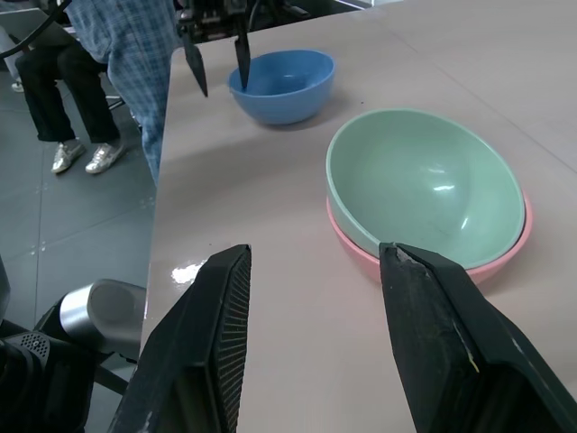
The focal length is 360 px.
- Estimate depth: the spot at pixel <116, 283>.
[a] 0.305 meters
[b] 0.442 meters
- [b]
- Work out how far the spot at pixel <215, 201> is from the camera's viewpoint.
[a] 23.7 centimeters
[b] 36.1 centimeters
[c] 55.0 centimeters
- [b]
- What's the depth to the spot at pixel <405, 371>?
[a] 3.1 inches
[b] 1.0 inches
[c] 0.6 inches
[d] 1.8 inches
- [a]
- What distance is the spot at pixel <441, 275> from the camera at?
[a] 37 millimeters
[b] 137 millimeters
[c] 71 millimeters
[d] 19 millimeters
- [c]
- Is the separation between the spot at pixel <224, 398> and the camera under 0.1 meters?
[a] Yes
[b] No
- [a]
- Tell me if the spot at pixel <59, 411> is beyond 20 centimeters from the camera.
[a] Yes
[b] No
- [a]
